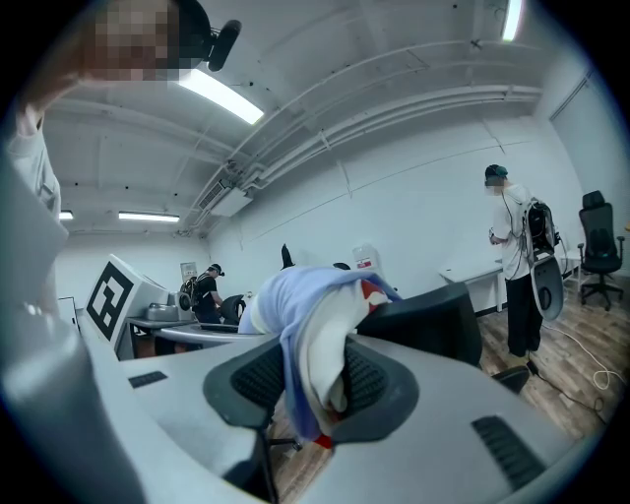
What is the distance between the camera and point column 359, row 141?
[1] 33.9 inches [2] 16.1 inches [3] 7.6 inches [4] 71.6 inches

4

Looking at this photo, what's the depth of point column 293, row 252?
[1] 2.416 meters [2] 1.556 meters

1

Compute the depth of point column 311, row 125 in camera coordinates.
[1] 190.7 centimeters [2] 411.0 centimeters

1

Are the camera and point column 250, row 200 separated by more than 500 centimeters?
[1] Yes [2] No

2

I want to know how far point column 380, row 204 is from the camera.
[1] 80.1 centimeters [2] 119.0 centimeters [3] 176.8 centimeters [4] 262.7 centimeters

3

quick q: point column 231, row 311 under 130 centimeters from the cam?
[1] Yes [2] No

1

